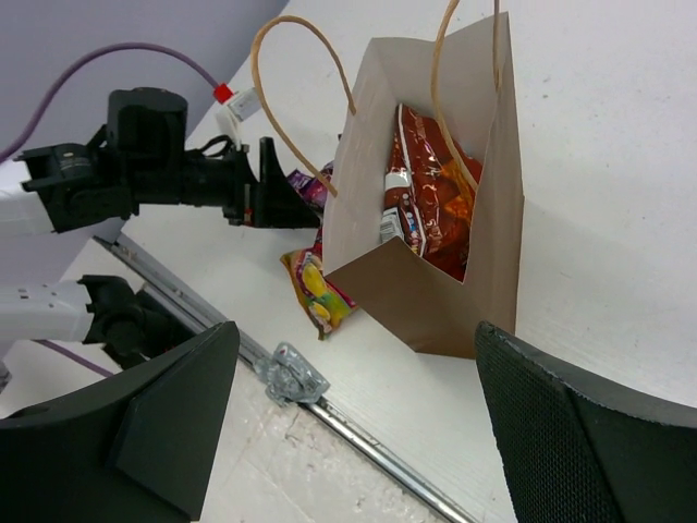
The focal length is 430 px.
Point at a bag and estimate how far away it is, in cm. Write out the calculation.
Location: (449, 76)
Endpoints: (380, 38), (406, 342)
Size in the image = √((406 - 380)² + (342 - 38)²) = 305 px
True size ≈ 27.6 cm
Distance from the camera = focal length · true size / size in the image = 430 · 27.6 / 305 = 38.9 cm
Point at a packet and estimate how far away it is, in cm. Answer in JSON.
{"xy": [427, 213], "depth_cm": 36.9}
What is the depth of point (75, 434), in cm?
6.4
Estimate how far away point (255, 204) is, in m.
0.485
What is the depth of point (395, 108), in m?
0.381
